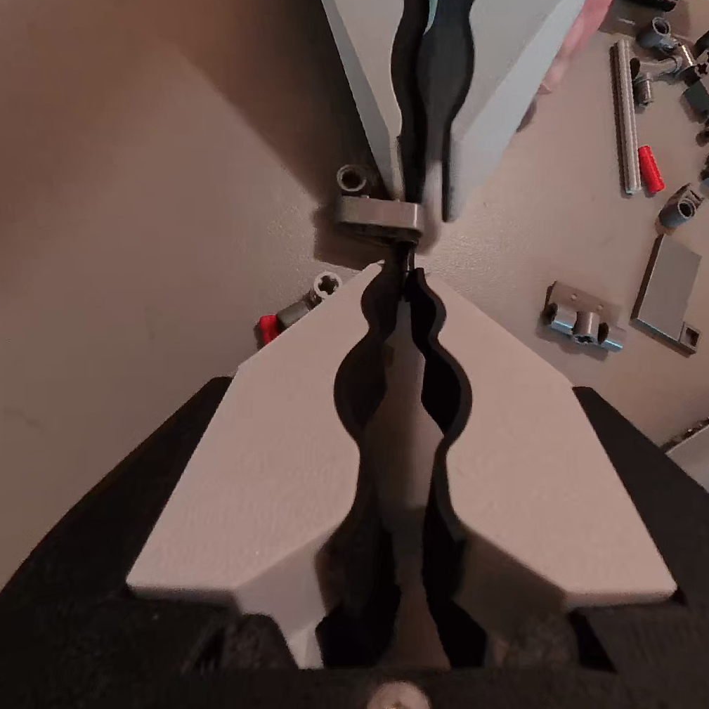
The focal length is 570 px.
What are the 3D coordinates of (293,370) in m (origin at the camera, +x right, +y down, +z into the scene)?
(-0.009, 0.002, 0.098)

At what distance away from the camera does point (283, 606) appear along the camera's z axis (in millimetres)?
69

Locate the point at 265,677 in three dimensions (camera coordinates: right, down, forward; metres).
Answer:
(-0.008, 0.029, 0.054)

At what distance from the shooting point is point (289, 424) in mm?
87

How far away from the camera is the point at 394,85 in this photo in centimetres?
12.7

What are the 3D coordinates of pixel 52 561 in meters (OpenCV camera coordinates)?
(-0.034, 0.024, 0.071)

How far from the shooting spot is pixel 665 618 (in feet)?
0.196

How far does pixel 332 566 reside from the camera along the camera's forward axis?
7.1cm

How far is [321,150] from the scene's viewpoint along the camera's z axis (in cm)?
15.5

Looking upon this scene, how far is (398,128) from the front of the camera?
0.131 metres

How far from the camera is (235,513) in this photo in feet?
0.245

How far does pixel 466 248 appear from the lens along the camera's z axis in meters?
0.160
